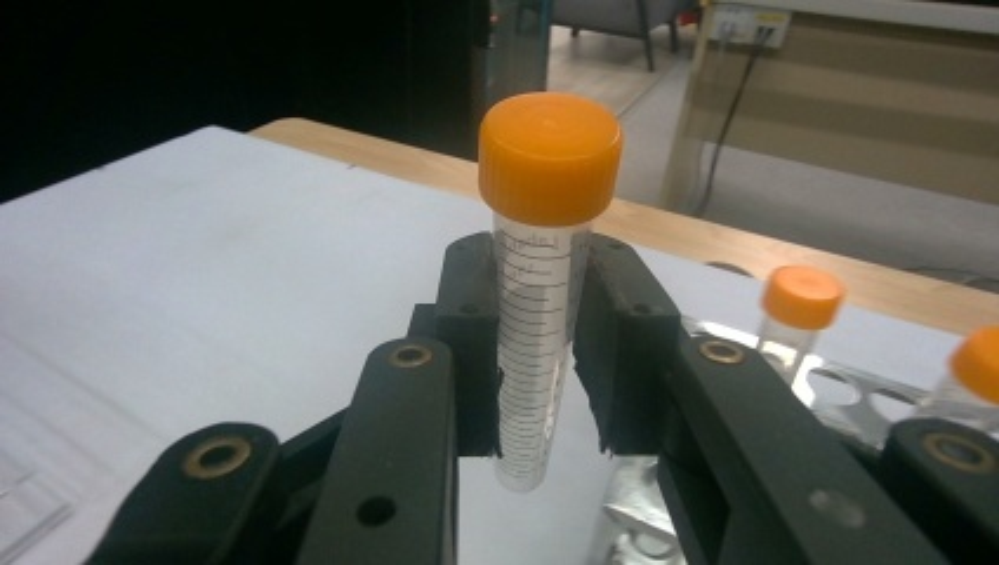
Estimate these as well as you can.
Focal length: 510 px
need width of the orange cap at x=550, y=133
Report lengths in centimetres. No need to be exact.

2 centimetres

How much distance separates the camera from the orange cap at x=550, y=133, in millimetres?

66 millimetres

